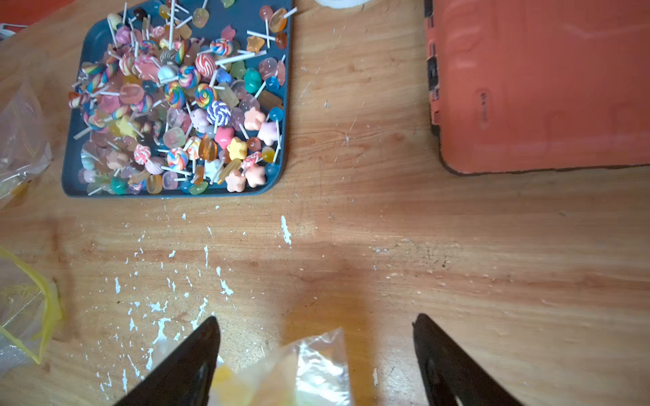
Query: Please say if the blue tray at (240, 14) is on the left or right of the tool.
Result: left
Query: Tell me whether the hand should shift up or down, as the wrist camera sees it, to point at the blue tray.
Result: up
